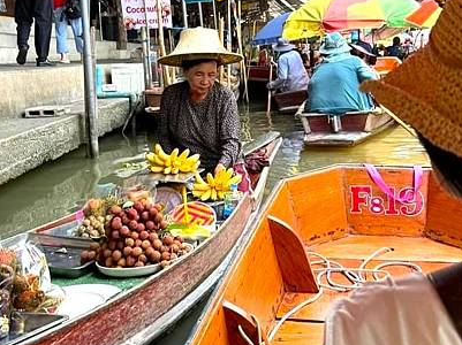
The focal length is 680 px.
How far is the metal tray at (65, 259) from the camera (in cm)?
320.5
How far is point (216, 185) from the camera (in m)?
3.908
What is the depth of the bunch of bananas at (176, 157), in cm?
375.6
